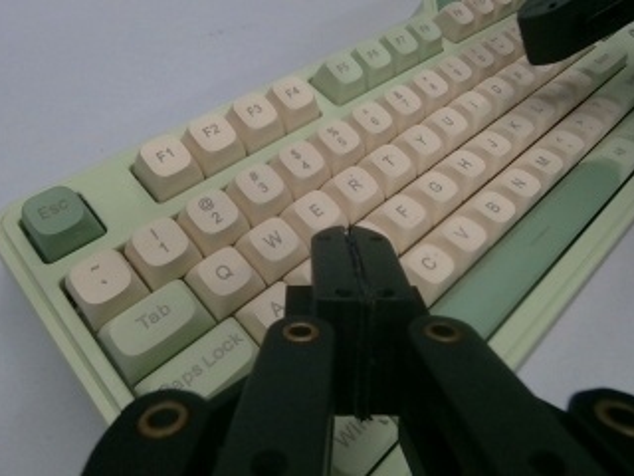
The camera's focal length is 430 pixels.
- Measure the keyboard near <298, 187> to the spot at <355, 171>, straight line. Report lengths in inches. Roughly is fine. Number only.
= 1
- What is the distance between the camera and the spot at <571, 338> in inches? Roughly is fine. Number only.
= 6
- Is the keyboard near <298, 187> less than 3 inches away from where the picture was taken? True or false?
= False
